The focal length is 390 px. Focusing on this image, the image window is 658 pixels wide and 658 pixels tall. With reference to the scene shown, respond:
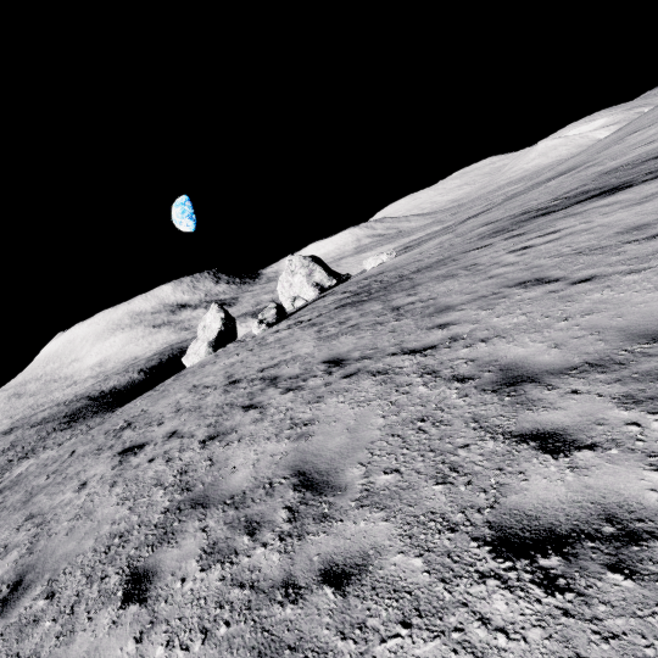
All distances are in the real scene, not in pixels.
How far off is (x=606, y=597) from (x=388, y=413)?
118 inches

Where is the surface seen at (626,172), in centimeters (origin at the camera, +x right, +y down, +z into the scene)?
(1166, -611, 1502)

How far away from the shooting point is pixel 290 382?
834 centimetres

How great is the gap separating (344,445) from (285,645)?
88.3 inches

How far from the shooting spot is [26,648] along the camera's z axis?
3.75 meters

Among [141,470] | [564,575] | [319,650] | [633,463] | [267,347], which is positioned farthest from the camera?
[267,347]

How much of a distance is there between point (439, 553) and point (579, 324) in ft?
12.0

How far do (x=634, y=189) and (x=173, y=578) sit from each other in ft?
46.7

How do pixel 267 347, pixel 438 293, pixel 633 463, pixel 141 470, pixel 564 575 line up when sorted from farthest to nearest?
1. pixel 267 347
2. pixel 438 293
3. pixel 141 470
4. pixel 633 463
5. pixel 564 575

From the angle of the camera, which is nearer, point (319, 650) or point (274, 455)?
point (319, 650)

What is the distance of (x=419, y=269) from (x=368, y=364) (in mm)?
9775

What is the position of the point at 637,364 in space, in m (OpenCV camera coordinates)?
(2.95, 0.35, 3.67)

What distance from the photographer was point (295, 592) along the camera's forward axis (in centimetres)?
293

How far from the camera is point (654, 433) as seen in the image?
2844 millimetres

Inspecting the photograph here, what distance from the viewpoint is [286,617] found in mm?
2768

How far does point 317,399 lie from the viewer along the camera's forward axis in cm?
649

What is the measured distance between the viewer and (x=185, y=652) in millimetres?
2875

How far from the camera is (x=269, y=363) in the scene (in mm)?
11491

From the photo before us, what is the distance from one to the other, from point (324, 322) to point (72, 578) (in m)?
10.4

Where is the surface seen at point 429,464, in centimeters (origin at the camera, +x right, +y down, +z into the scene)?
(94, 127, 363)

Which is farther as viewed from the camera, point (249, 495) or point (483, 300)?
point (483, 300)

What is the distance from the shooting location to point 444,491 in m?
3.23

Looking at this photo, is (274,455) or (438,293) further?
(438,293)
